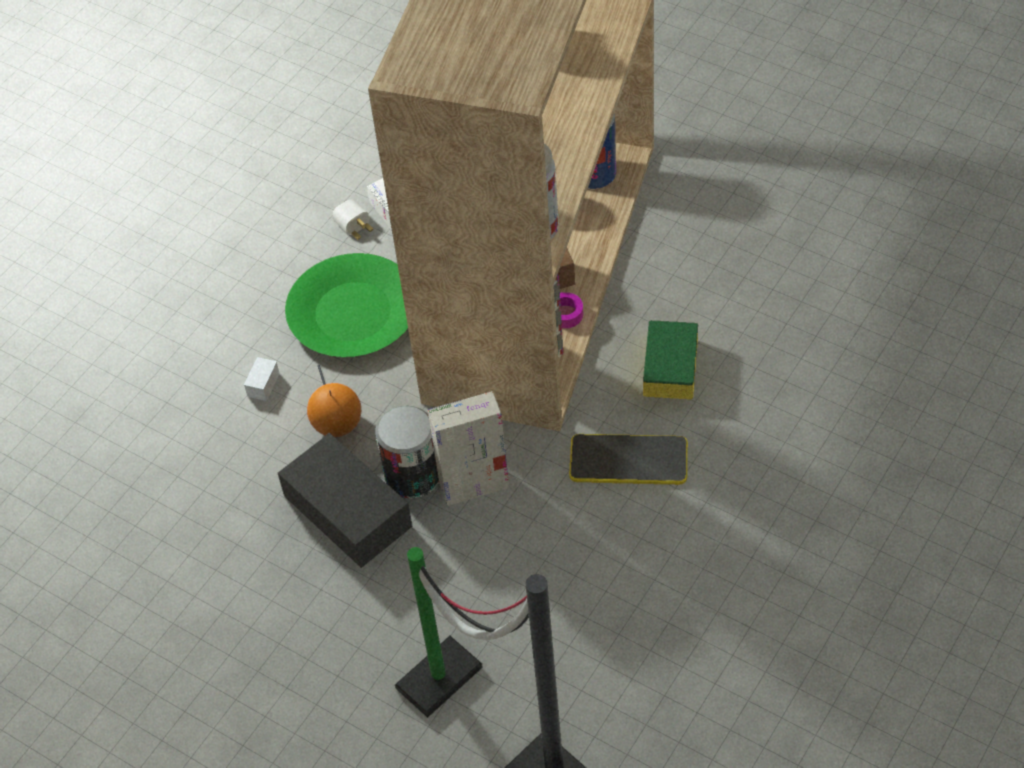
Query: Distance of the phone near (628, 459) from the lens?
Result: 7.9 ft
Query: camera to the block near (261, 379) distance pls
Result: 8.2 ft
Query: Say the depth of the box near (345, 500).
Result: 7.7 ft
